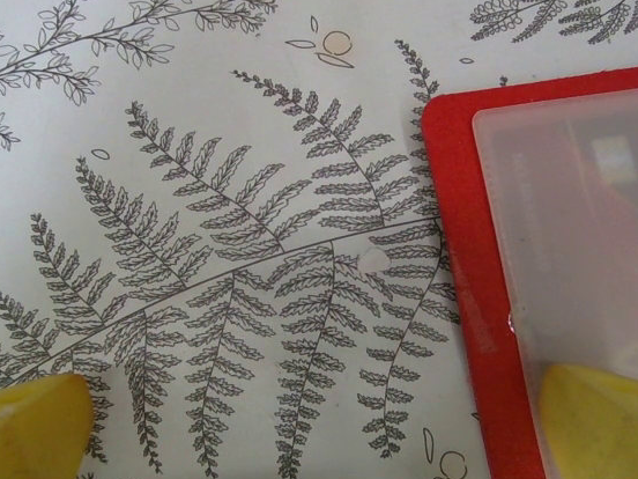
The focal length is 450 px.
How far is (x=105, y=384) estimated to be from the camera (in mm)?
104

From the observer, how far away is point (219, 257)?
108mm

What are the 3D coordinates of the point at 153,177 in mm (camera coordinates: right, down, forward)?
(-42, -16, 112)

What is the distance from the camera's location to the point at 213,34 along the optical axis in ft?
0.391

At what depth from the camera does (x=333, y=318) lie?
0.105m

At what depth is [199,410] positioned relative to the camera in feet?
0.335

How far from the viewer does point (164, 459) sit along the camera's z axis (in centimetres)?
10.1

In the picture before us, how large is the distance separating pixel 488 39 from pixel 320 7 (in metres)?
0.045

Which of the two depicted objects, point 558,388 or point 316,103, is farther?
point 316,103

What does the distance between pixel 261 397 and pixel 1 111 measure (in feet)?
0.336

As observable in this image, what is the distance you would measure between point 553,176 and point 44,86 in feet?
0.437

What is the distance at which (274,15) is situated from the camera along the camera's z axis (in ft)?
0.392

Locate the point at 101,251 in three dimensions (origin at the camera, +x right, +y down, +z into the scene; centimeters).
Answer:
(-5.4, 0.3, 11.0)

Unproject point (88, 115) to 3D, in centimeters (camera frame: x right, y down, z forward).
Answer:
(-6.1, -3.3, 11.6)

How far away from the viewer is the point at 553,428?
9.2 centimetres

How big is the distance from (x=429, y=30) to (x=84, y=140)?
9.5cm

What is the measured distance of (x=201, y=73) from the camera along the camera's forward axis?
0.117m

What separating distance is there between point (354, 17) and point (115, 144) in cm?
7.1
